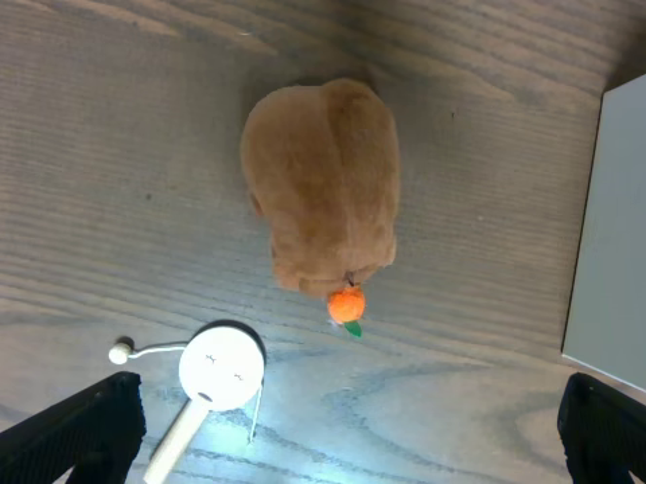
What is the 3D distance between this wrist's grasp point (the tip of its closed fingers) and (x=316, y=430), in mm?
209

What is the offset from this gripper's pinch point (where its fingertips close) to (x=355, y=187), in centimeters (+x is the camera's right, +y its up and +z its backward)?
(1.1, 5.9, -10.5)

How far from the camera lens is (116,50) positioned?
0.902 ft

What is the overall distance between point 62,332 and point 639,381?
33.3 centimetres

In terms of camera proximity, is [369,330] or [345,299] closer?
[345,299]

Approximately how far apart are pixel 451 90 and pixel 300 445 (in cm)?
25.5

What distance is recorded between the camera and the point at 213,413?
10.97 inches

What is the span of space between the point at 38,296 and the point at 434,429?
0.868 ft

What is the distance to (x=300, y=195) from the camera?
204 mm

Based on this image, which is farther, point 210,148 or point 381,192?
point 210,148

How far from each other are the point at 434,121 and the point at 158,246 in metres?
0.195

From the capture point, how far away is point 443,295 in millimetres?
289

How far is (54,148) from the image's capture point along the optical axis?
0.273 m

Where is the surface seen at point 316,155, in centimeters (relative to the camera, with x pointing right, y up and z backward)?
(-0.2, 3.9, -19.8)

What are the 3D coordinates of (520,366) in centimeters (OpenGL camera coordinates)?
(13.6, -8.6, -29.3)

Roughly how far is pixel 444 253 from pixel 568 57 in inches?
6.45

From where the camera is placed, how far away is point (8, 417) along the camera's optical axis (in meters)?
0.271

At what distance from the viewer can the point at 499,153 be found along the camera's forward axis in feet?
0.956

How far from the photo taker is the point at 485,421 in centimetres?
29.2

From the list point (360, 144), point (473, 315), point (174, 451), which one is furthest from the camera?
point (473, 315)

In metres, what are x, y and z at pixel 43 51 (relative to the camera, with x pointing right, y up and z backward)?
(-0.169, 0.116, -0.272)

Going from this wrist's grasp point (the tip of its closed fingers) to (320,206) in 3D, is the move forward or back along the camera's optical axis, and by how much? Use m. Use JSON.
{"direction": "forward", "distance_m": 0.108}

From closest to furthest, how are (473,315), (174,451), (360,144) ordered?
(360,144)
(174,451)
(473,315)

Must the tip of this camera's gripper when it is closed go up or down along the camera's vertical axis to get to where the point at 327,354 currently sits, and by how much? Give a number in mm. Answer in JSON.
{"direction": "down", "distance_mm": 39}

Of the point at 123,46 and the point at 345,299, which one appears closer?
the point at 345,299

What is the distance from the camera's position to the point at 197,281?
0.278 metres

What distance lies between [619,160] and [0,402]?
1.346 ft
